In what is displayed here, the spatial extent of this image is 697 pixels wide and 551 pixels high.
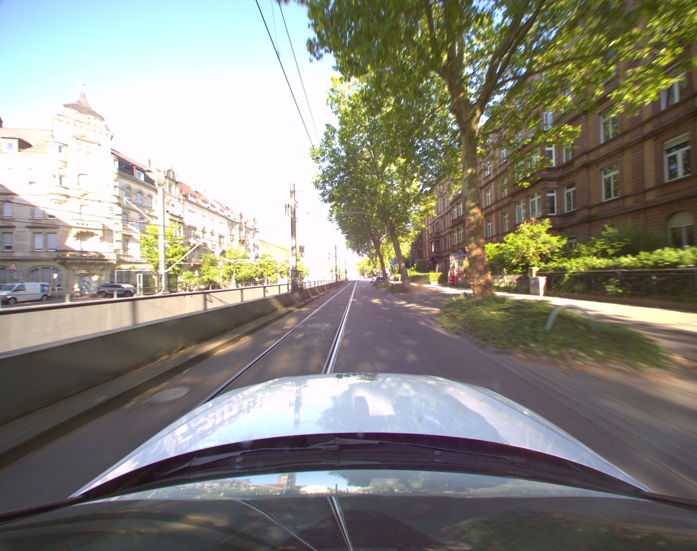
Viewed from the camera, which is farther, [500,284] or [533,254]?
[500,284]

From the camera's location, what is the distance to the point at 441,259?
162 feet

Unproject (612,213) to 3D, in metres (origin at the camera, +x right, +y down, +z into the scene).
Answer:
(16.12, -3.73, 16.24)

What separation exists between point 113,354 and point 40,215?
4065cm

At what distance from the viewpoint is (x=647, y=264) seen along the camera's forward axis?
941 centimetres

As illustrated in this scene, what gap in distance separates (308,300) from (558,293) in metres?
13.4

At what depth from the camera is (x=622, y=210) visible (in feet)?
51.1

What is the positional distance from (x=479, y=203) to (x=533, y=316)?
477 centimetres

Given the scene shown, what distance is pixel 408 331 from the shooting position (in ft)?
23.5

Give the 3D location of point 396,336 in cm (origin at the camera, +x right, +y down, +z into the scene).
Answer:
(107, 155, 652)

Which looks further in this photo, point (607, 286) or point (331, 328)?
point (607, 286)

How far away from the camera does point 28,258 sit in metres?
28.4

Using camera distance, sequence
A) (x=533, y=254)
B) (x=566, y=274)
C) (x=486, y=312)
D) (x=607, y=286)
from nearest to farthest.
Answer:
(x=486, y=312)
(x=607, y=286)
(x=566, y=274)
(x=533, y=254)

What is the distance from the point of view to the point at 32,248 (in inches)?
1124

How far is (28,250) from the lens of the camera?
93.5ft

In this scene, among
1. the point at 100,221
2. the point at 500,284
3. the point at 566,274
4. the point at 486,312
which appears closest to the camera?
the point at 486,312

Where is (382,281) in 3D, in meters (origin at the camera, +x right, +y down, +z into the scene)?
(4.32, 1.05, 38.53)

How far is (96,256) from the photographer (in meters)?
30.3

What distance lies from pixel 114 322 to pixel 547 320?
16.6m

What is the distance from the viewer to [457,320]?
7467 millimetres

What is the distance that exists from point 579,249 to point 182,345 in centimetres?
1771

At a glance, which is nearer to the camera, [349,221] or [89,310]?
[89,310]

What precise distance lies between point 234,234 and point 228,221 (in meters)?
4.24
